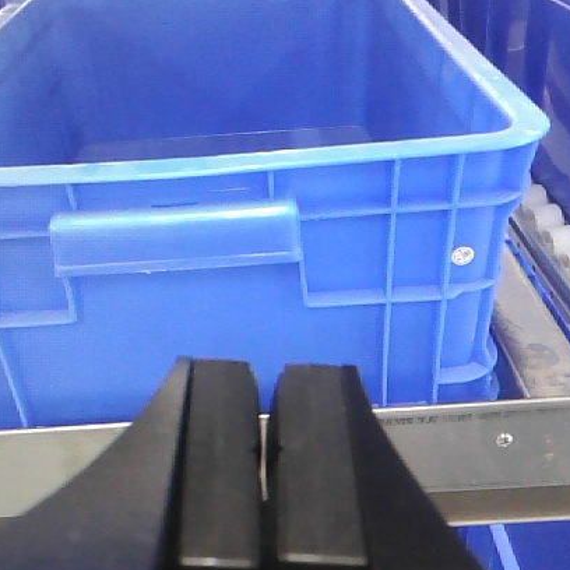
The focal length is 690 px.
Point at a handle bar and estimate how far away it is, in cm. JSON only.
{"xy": [176, 239], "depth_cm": 28.7}
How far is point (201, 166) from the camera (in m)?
0.277
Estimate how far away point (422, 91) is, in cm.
45.5
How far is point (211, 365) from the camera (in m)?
0.124
